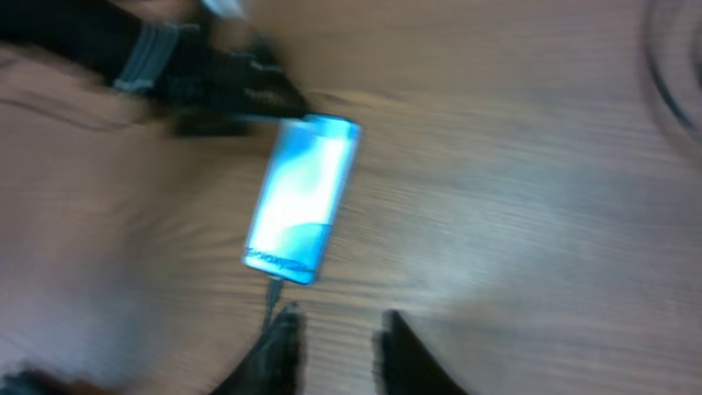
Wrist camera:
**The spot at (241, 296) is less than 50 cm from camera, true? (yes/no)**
yes

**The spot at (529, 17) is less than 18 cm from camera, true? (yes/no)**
no

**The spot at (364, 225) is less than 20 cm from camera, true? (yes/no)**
no

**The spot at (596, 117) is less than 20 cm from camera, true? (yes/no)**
no

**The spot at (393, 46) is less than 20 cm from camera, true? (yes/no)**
no

